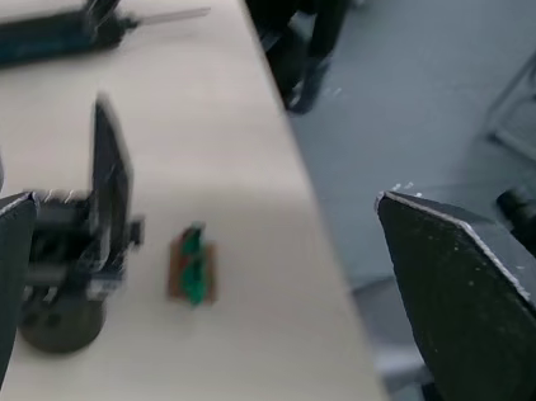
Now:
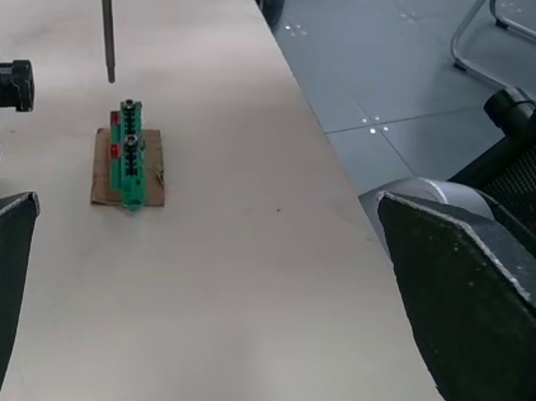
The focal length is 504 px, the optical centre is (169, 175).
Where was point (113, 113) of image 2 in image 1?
[185, 230]
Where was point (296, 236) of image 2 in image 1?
[307, 332]
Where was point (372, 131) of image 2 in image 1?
hidden
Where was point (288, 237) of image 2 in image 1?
[301, 333]
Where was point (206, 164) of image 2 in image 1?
[247, 272]
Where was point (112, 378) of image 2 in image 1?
out of view
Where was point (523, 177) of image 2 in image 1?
hidden
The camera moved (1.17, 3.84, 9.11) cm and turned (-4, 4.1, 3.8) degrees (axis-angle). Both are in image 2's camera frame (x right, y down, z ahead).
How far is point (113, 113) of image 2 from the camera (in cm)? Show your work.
Same point in image 1: (185, 230)
Lens distortion: small
With the camera's turn undone = (185, 230) rotated by (4, -4.1, -3.8) degrees = (151, 195)
Disparity in y = 195 - 113 = 82 px
Pixels from centre = 195 - 175 = 20 px
Depth = (focal length · move down - pixels from centre · move ahead) / disparity = (504 · 3.84 - 20 · 9.11) / 82 = (1935.36 - 182.2) / 82 = 1753.16 / 82 = 21.4 cm
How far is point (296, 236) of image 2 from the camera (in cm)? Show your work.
Same point in image 1: (307, 332)
Lens distortion: small
With the camera's turn undone = (307, 332) rotated by (4, -4.1, -3.8) degrees = (275, 284)
Disparity in y = 284 - 236 = 48 px
Pixels from centre = 284 - 175 = 109 px
Depth = (focal length · move down - pixels from centre · move ahead) / disparity = (504 · 3.84 - 109 · 9.11) / 48 = (1935.36 - 992.99) / 48 = 942.37 / 48 = 19.6 cm
